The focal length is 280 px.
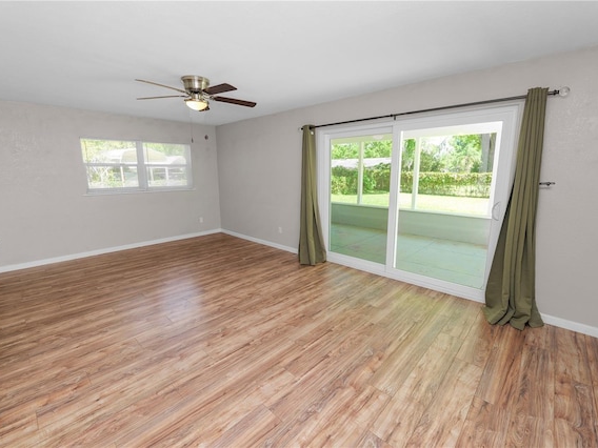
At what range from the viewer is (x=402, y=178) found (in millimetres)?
3614

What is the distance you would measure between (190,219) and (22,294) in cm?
300

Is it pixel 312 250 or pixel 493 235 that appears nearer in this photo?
pixel 493 235

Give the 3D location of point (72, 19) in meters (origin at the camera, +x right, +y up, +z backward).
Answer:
(-1.48, 1.34, -1.84)

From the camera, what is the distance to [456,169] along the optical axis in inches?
191

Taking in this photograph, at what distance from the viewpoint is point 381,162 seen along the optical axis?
150 inches

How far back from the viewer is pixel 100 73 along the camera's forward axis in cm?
283

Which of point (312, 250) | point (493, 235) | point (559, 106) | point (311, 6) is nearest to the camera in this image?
point (311, 6)

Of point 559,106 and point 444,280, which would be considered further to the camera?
point 444,280

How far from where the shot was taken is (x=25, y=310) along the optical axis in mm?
2999

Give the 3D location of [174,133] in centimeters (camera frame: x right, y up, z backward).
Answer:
(-248, 182, -557)

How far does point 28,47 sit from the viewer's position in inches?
88.7

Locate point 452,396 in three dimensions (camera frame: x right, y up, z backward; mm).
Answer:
(997, -1125, -1772)

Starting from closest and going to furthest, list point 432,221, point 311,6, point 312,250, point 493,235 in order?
1. point 311,6
2. point 493,235
3. point 312,250
4. point 432,221

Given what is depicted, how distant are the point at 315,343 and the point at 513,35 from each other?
286 cm

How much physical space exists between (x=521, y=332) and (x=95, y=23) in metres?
4.15

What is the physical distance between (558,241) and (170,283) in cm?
425

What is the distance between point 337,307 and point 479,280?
195 cm

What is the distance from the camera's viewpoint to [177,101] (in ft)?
13.0

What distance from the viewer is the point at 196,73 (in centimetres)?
279

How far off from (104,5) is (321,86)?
2.18m

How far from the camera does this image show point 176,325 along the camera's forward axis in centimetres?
267

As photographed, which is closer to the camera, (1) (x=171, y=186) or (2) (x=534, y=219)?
(2) (x=534, y=219)
